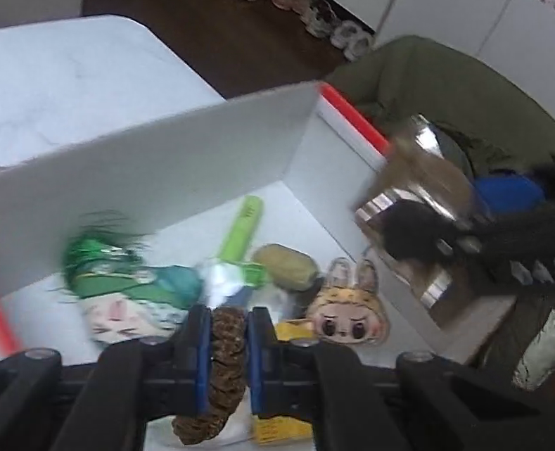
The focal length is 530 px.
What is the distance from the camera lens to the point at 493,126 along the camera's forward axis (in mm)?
695

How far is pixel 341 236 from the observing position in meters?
0.43

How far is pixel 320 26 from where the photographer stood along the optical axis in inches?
86.06

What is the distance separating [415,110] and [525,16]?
118.0 cm

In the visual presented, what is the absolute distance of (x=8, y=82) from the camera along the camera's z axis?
17.00 inches

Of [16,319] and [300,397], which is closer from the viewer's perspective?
[300,397]

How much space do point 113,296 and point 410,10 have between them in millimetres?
1910

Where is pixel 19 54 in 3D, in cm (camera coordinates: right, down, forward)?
(-25.7, -17.0, 46.1)

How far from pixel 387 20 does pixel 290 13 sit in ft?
1.80

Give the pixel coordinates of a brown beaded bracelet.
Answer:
(217, 377)

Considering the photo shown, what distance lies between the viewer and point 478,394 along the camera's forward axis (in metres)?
0.09

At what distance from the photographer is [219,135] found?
13.78 inches

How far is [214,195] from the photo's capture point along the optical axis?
1.322ft

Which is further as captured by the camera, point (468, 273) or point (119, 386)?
point (468, 273)

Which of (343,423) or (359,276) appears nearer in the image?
(343,423)

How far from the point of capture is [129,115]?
17.98 inches

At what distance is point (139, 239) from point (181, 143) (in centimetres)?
8.5

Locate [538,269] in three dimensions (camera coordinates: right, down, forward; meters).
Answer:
(0.085, 0.015, 0.155)
